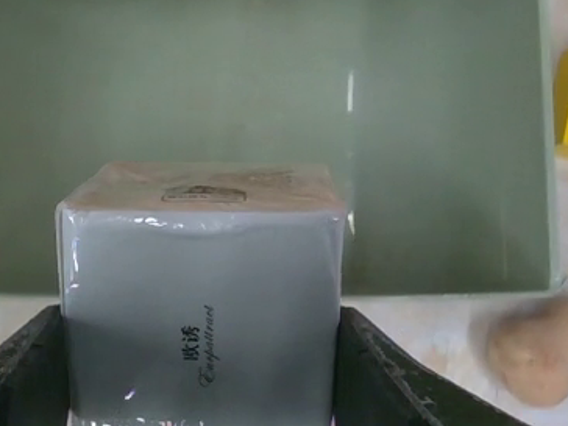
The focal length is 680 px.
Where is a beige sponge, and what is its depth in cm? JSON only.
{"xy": [550, 345], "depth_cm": 28.3}
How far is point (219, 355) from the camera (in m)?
0.128
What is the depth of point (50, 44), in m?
0.289
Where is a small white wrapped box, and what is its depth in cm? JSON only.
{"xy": [202, 301], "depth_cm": 12.6}
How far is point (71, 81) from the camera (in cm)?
30.2
